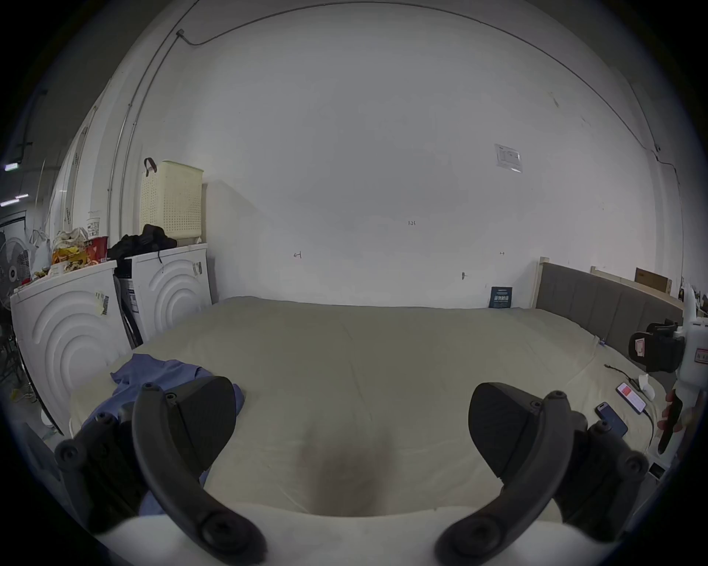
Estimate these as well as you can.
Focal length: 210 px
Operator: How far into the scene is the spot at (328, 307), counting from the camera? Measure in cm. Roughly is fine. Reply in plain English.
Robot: The spot at (328, 307) is at a depth of 109 centimetres.
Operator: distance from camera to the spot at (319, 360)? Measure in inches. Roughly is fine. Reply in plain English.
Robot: The spot at (319, 360) lies at roughly 24 inches from the camera.
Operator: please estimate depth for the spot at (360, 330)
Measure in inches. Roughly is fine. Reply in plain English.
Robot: The spot at (360, 330) appears at a camera distance of 32 inches.
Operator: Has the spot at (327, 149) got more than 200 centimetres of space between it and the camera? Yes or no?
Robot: no
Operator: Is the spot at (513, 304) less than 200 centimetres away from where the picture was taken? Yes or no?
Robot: yes
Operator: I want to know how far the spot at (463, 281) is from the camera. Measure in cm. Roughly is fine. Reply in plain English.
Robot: Looking through the camera, the spot at (463, 281) is about 114 centimetres away.
